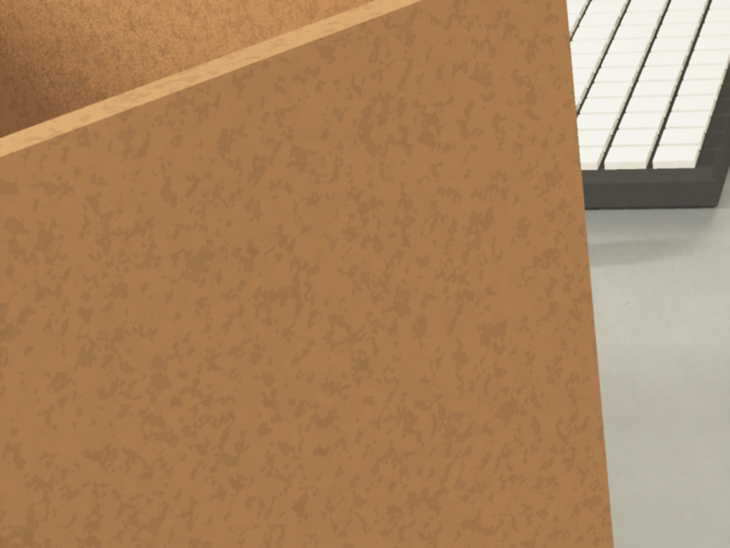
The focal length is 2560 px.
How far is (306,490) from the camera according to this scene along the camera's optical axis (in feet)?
1.790

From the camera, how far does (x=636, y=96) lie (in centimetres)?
106.8

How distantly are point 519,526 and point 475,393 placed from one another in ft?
0.128

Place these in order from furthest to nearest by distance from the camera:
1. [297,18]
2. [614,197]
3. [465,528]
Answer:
[614,197] > [297,18] > [465,528]

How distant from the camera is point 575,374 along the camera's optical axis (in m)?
0.593

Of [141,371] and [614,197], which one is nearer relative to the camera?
[141,371]

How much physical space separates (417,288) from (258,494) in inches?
2.25

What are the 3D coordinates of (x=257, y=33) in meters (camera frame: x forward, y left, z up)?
(0.641, 0.027, 0.060)

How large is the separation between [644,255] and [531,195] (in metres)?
0.391

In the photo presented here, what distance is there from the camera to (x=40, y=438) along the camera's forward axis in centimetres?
49.6

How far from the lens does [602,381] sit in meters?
0.861

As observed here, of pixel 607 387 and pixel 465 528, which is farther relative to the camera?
pixel 607 387

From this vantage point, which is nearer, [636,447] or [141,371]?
[141,371]

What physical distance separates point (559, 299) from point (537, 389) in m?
0.021

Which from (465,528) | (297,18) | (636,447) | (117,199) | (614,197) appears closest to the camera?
(117,199)

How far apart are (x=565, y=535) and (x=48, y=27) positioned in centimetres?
22.1

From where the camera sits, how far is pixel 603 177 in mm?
995

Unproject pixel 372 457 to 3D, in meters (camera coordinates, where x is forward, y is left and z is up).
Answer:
(0.556, -0.002, -0.040)

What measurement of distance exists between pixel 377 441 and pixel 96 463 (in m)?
0.075

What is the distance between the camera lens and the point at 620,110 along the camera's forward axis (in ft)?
3.465

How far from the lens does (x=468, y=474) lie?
1.894ft

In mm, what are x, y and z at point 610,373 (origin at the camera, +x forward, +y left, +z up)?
(866, -83, -34)

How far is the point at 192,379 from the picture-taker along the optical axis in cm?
51.7
